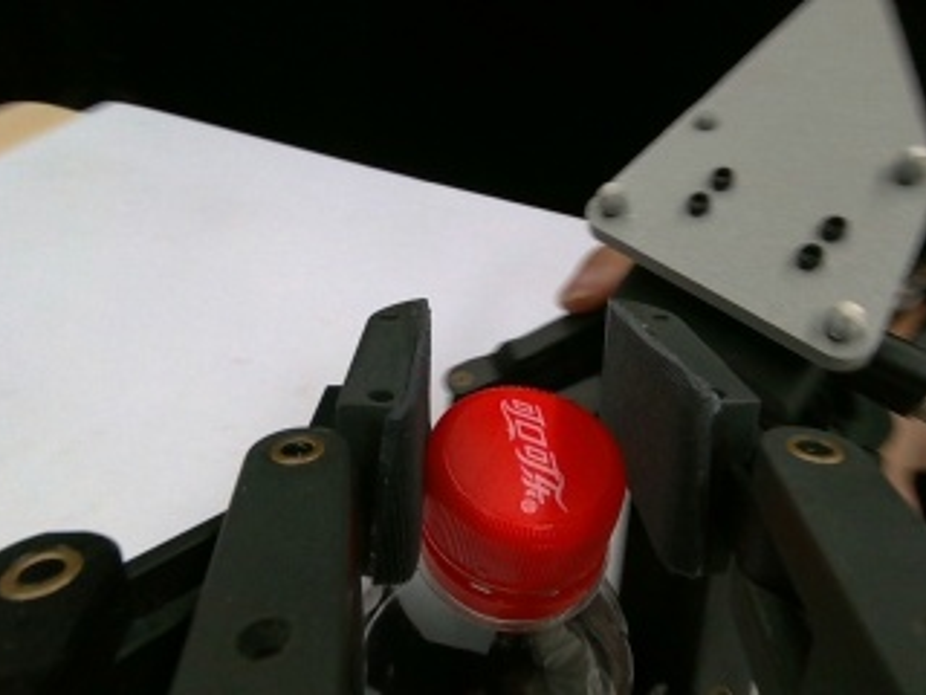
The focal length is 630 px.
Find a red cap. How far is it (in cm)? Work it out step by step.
Location: (522, 485)
Edge pixels: (517, 627), (532, 390)
Apparent size = √((532 - 517)² + (627 - 390)²) = 237 px
Actual size ≈ 3.8 cm
Depth = focal length · actual size / apparent size = 630 · 3.8 / 237 = 10.1 cm
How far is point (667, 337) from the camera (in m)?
0.096
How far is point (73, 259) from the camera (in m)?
0.403
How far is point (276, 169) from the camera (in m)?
0.518
